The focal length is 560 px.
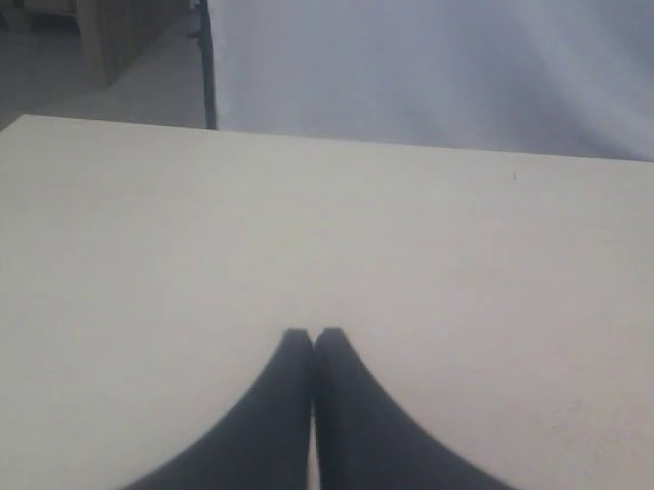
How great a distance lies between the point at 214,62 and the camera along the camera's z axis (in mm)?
856

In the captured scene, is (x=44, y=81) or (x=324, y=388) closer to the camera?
(x=324, y=388)

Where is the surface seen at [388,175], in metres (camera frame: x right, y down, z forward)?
(0.065, -0.073, 0.589)

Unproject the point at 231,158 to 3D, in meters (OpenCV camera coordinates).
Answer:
(-0.101, -0.092, 0.595)

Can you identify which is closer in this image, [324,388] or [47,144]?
[324,388]

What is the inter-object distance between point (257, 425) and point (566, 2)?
90.9 cm

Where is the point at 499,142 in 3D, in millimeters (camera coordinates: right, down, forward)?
(287, -171, 942)

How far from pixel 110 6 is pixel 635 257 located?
2.501m

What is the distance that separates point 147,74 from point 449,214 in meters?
2.327

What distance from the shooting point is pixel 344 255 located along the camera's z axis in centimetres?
46.6

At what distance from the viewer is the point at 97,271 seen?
16.79 inches

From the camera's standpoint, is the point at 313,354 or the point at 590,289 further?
the point at 590,289

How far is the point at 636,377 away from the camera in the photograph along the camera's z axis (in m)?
0.373

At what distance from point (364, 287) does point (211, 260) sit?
124 mm

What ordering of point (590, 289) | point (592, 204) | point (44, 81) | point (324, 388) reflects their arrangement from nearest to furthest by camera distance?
point (324, 388), point (590, 289), point (592, 204), point (44, 81)

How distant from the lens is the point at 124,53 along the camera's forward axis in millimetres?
2578

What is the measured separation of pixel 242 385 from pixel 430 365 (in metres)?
0.121

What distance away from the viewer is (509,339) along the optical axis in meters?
0.397

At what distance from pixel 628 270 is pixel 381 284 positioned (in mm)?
207

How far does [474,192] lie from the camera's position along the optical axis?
570 millimetres

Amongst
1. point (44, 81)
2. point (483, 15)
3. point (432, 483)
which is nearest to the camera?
point (432, 483)

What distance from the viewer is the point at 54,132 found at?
0.615 metres

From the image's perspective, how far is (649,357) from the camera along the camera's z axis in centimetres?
38.8
